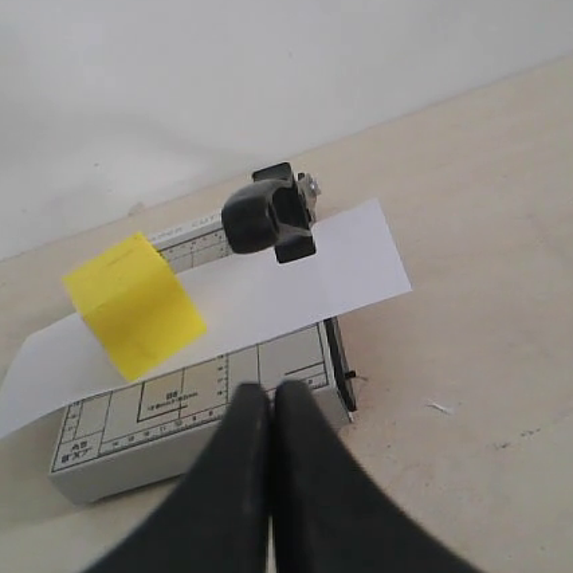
[request] If the grey cutter board at <134, 435> were knocked straight sideways toward the farther of the photo's left and right edges, which edge would it head for, right or left?
[A] left [B] right
[reply] B
[request] Which way should I slide the picture under the crop box to centre the grey cutter board at <134, 435>, right or left?
[A] left [B] right
[reply] B
[request] If you guide a person facing the camera toward the paper at <125, 293> by clock directions, with 12 straight ahead, is it closer to 3 o'clock or 9 o'clock?
[A] 3 o'clock [B] 9 o'clock
[reply] A
[request] Where would you grab the paper at <125, 293>, its left or right side, to pull it in toward the middle of the image?
[A] right [B] left
[reply] A
